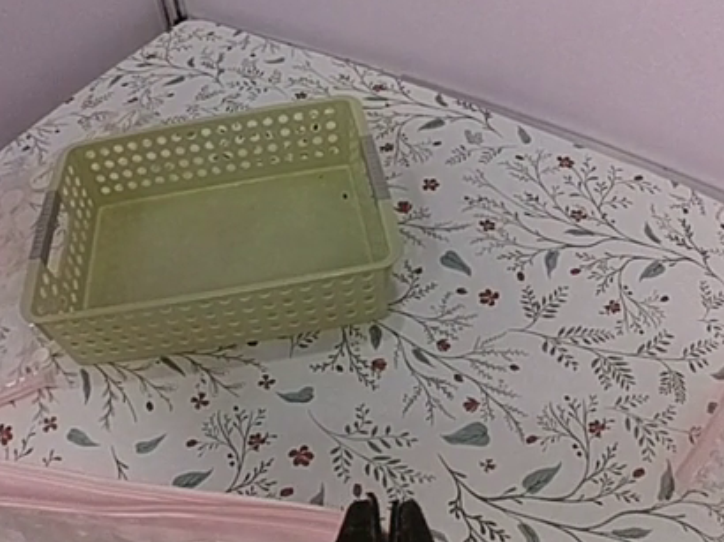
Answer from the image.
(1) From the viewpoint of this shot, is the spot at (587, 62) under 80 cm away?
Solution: yep
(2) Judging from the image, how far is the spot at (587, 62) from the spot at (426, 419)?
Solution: 39.5 cm
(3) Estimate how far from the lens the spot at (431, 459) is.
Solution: 41.4 cm
